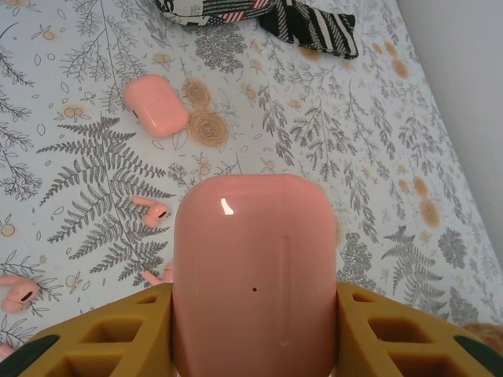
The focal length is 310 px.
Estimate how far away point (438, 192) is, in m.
0.47
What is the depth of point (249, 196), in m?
0.08
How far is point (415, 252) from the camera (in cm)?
40.4
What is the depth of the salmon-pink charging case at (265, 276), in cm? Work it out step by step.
True size ≈ 4.2 cm
Endpoints: (173, 276), (335, 276)
Size in the image = 335 - 173 = 162 px
Depth = focal length × true size / size in the image = 310 × 4.2 / 162 = 8.0 cm
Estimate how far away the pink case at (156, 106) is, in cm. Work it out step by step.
True size ≈ 6.0 cm
Endpoints: (136, 78), (176, 132)
Size in the image = √((176 - 136)² + (132 - 78)²) = 67 px
Depth = focal length × true size / size in the image = 310 × 6.0 / 67 = 27.8 cm
